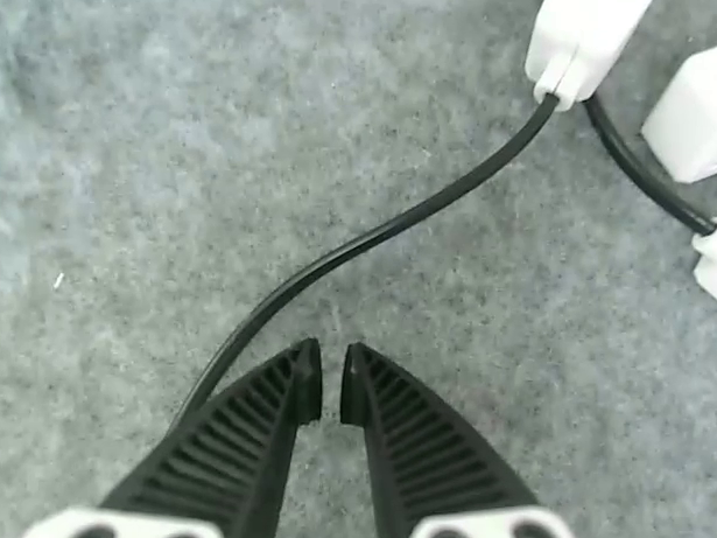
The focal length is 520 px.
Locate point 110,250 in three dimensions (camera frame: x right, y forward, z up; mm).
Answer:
(-64, 137, 5)

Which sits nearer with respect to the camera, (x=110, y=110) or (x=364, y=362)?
(x=364, y=362)

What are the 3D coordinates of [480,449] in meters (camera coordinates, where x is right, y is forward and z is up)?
(0.022, 0.093, -0.032)

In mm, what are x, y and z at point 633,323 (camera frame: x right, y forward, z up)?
(74, 140, -15)

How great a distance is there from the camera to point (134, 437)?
0.133 m

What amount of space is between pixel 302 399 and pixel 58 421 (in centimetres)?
6.5

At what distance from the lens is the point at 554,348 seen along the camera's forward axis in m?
0.139

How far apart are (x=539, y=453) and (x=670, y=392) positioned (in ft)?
0.128

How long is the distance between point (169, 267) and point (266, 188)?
3.2cm

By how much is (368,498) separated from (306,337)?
0.142 ft

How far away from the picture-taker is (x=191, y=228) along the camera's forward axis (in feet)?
0.455

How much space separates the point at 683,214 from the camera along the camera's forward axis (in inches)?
5.09

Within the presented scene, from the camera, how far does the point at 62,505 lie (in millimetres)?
131

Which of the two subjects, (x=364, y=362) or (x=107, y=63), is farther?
(x=107, y=63)

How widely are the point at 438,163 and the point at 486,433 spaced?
2.86 inches

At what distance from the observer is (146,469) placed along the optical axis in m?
0.087

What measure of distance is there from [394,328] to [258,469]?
5.8 cm

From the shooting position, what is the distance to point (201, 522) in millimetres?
77

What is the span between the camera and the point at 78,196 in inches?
5.45

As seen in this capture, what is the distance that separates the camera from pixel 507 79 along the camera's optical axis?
5.72 inches
